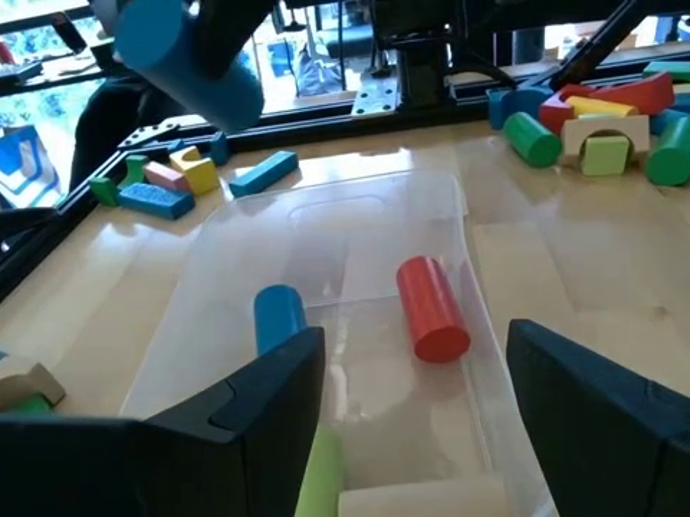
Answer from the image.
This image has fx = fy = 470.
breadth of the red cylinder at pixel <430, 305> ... 0.028 meters
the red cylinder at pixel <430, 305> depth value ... 0.246 meters
